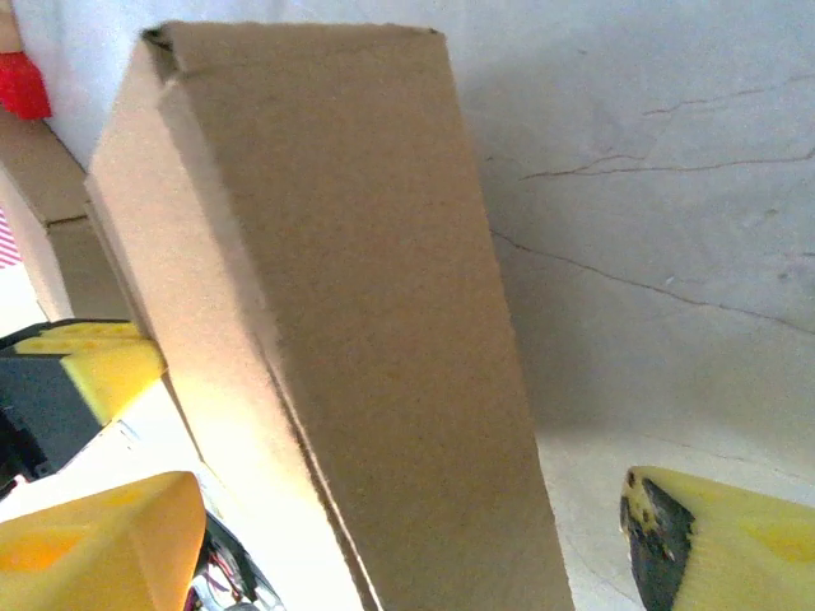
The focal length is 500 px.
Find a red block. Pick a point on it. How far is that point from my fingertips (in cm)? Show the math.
Where the fingertips would meet: pixel (409, 495), depth ≈ 9.3 cm
Red block: pixel (23, 96), depth ≈ 33.0 cm
Forward = object depth - fingertip depth = 33.0 - 9.3 = 23.7 cm
Right of the fingertips ≈ -25.3 cm
Down from the fingertips ≈ -17.6 cm
Straight-line distance = sqrt(forward^2 + right^2 + down^2) = sqrt(23.7^2 + (-25.3)^2 + (-17.6)^2) = 38.9 cm
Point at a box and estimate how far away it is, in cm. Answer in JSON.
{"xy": [261, 113], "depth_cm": 5.8}
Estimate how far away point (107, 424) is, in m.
0.218
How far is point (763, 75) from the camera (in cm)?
7.3
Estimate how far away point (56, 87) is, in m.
0.315
